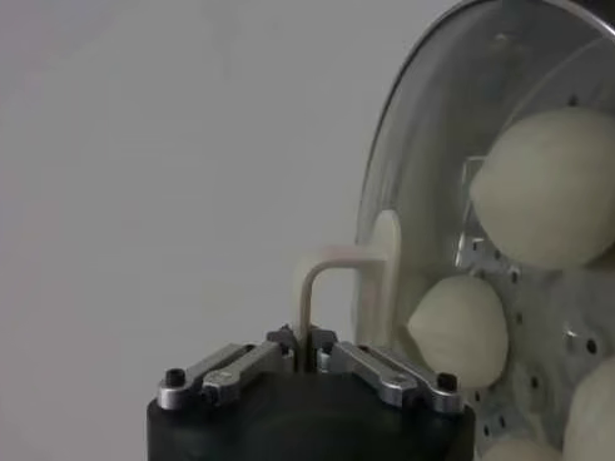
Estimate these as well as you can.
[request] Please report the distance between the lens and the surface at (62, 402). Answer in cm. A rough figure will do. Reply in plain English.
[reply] It's 49 cm away.
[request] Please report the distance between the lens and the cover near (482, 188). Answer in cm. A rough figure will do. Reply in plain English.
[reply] It's 24 cm away.
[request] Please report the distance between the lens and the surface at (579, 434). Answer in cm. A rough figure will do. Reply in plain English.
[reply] It's 15 cm away.
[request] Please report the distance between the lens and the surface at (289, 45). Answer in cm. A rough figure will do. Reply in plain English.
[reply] It's 47 cm away.
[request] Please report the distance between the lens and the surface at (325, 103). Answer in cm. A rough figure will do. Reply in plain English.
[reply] It's 48 cm away.
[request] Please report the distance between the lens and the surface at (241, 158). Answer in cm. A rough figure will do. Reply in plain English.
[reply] It's 48 cm away.
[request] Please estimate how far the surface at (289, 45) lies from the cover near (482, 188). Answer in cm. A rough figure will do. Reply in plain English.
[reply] Roughly 32 cm.
